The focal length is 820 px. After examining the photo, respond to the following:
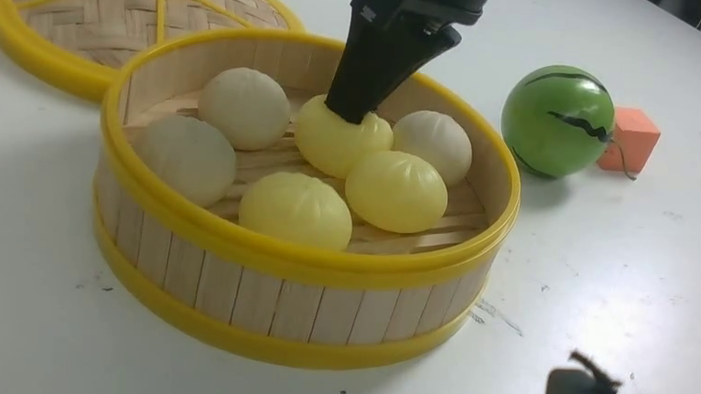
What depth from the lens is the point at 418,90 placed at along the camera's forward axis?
519 mm

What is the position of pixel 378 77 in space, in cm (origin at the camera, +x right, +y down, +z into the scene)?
(1.5, -6.2, 43.1)

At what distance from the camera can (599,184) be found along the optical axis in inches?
23.83

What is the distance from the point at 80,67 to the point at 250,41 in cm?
10.7

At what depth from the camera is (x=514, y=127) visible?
56.4 cm

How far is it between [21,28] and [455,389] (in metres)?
0.36

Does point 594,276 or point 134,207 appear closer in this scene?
point 134,207

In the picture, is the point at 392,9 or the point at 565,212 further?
the point at 565,212

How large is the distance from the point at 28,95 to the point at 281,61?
155 millimetres

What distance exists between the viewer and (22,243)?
0.40 meters

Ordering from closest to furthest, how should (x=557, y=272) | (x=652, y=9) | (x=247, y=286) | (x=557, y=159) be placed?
(x=247, y=286)
(x=557, y=272)
(x=557, y=159)
(x=652, y=9)

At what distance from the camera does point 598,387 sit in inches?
4.23

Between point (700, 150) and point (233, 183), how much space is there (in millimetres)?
442

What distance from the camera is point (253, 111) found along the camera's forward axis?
45.3 cm

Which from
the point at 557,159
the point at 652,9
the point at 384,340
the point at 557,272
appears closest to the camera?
the point at 384,340

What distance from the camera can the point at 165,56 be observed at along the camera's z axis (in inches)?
18.45

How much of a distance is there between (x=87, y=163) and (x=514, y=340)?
0.26 metres

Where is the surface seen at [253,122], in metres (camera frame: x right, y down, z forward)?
(-0.053, -0.041, 0.453)

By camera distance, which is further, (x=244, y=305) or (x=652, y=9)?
(x=652, y=9)

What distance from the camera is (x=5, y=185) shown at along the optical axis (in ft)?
1.43

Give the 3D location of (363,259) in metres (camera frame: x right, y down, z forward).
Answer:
(0.006, 0.027, 0.356)

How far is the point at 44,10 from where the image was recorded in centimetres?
55.2

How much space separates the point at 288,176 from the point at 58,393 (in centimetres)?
14.3
